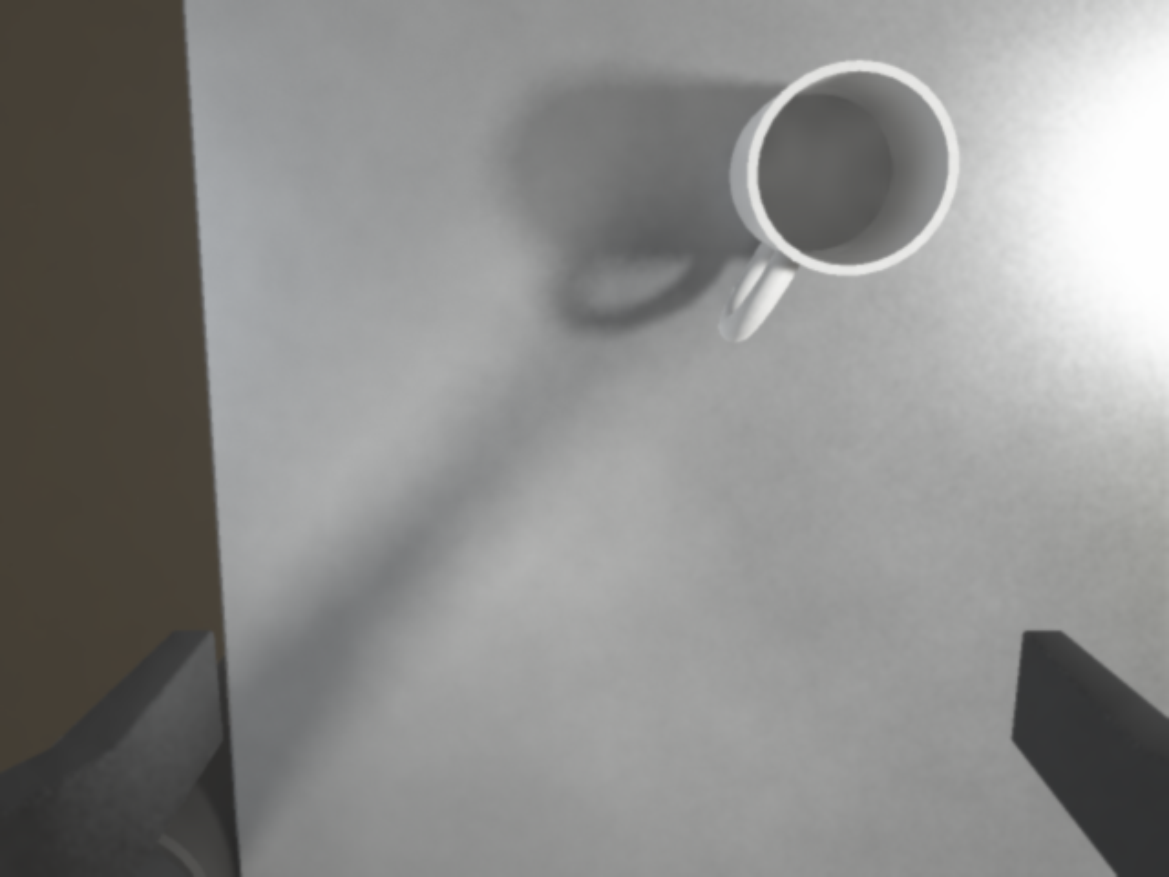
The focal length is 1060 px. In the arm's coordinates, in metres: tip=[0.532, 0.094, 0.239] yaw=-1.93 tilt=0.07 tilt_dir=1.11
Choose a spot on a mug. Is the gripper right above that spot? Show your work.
Mug: pixel (837, 179)
Where the gripper would land: (646, 341)
Gap right in the picture: about 0.074 m
Gap up in the picture: about 0.065 m
Picture right, in the arm's axes = (cos(yaw), sin(yaw)) = (cos(-1.93), sin(-1.93)) = (-0.352, -0.936)
Picture up, in the arm's axes = (-sin(yaw), cos(yaw)) = (0.936, -0.352)
Move = gap right * picture right + gap up * picture up = 0.074 * (-0.352, -0.936) + 0.065 * (0.936, -0.352) = (0.035, -0.092) m
Target = tip + move = (0.532, 0.094) + (0.035, -0.092) = (0.567, 0.002) m
Length of the move = sqrt(0.035^2 + (-0.092)^2) = 0.098 m
Lined up (within 0.02 m)? 0.098 >= 0.02, so no
